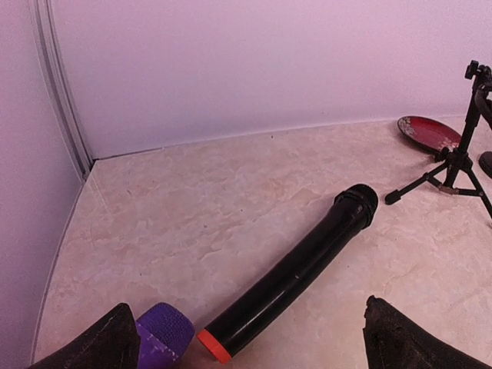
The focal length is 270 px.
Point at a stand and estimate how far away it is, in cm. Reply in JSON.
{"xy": [457, 161], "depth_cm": 29.0}
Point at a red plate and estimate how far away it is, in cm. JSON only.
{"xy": [431, 134], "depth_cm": 47.3}
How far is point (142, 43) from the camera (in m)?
0.386
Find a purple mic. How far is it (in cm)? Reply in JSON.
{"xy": [166, 332], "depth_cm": 17.2}
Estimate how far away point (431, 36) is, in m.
0.464
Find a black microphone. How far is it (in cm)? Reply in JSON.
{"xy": [243, 320], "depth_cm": 19.1}
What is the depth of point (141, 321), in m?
0.176
